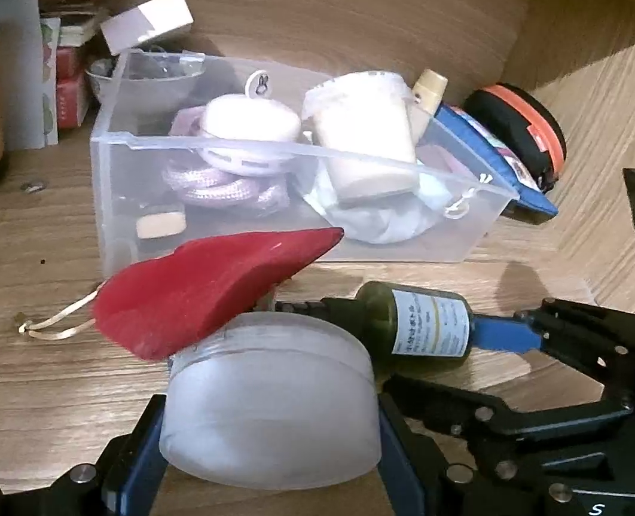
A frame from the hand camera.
How do the point at (543, 186) and the frosted white jar at (272, 406) compare, which is closer to the camera?
Should be the frosted white jar at (272, 406).
Find the distance between the point at (539, 313) and the camera. Report lengths in centimeters.
Roughly 16.9 cm.
Along the viewing direction, how far away is the point at (521, 180) in centimeters?
That's 35.0 cm.
Distance from the frosted white jar at (272, 406) to the point at (498, 339) in centimeters?
Around 14.3 cm, point to point.
